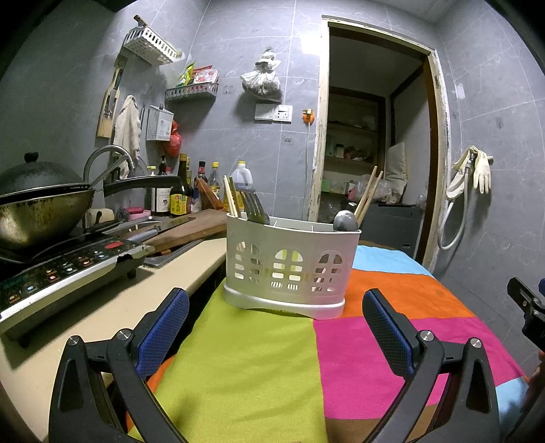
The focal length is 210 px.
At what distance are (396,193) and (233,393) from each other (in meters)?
1.56

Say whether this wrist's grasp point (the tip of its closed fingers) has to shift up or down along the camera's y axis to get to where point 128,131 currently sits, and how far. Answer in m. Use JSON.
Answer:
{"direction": "up", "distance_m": 0.410}

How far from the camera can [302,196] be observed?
0.93 meters

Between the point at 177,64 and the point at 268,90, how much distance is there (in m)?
0.57

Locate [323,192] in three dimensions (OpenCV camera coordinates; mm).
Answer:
(512, -383, 2079)

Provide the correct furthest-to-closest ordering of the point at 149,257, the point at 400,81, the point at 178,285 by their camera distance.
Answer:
the point at 400,81, the point at 149,257, the point at 178,285

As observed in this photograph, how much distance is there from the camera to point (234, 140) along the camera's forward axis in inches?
35.69

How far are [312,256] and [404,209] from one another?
131.4cm

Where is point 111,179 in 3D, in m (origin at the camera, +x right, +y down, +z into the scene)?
(-0.592, -0.185, 0.575)

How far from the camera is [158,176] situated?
1.261ft

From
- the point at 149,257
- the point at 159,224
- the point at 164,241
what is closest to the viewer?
the point at 149,257

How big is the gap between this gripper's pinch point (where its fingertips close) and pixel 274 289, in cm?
14.9

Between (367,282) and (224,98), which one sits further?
(224,98)

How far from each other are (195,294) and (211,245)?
0.19 m

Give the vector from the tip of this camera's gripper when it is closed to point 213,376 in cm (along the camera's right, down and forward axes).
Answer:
(-5.5, 10.1, 2.3)

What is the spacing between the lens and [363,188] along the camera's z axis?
53.59 inches

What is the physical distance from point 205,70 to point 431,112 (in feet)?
4.24

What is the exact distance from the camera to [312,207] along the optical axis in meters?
0.94

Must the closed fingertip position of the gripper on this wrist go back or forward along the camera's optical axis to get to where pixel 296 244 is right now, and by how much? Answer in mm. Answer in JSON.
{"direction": "forward", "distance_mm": 123}

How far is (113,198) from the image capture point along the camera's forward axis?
0.63 meters

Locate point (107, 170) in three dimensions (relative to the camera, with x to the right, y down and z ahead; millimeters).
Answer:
(-283, -102, 262)

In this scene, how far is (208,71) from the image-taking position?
30.89 inches

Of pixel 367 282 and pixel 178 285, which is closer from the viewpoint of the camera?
pixel 178 285

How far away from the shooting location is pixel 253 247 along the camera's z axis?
0.874 ft

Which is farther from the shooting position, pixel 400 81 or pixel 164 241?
pixel 400 81

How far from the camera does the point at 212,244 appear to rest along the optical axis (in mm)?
528

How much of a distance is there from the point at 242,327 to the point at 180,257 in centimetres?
24.6
